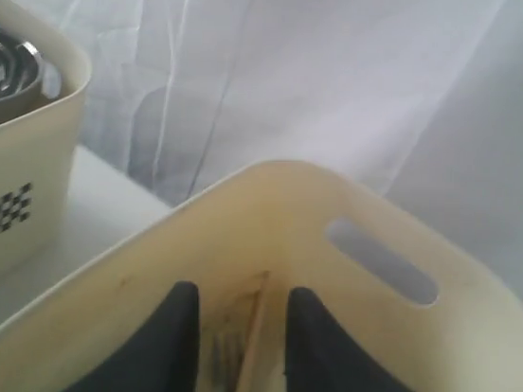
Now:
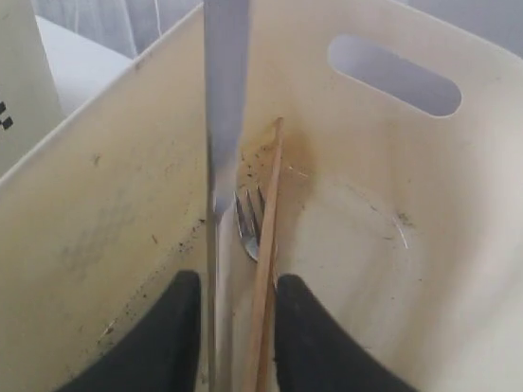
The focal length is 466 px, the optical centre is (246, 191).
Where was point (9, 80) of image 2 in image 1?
[43, 182]
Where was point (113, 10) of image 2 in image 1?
[121, 137]
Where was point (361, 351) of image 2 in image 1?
on the gripper
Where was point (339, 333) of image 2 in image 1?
on the gripper
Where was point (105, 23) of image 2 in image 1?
[110, 145]
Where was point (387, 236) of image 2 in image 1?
hidden
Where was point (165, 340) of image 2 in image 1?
on the gripper
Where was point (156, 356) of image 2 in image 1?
on the gripper
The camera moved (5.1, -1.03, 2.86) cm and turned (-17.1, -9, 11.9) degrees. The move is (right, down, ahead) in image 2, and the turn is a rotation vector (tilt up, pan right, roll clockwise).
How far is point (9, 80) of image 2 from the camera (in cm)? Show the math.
Match in image 1: (43, 182)
Lens distortion: small
Without the rotation = (43, 182) rotated by (17.1, 9, -11.9) degrees = (107, 78)
Shift in x = 107 - 9 = 98 px
Pixels from centre = 107 - 246 = -139 px
Depth = (focal length × move right - pixels from centre × move ahead) / shift = (466 × 5.1 - (-139) × 2.86) / 98 = (2376.6 - (-397.54)) / 98 = 2774.14 / 98 = 28.3 cm
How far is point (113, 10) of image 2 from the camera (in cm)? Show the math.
Match in image 1: (121, 137)
Lens distortion: small
Without the rotation = (121, 137) rotated by (17.1, 9, -11.9) degrees = (167, 13)
Shift in x = 167 - 113 = 54 px
Pixels from centre = 167 - 246 = -79 px
Depth = (focal length × move right - pixels from centre × move ahead) / shift = (466 × 5.1 - (-79) × 2.86) / 54 = (2376.6 - (-225.94)) / 54 = 2602.54 / 54 = 48.2 cm
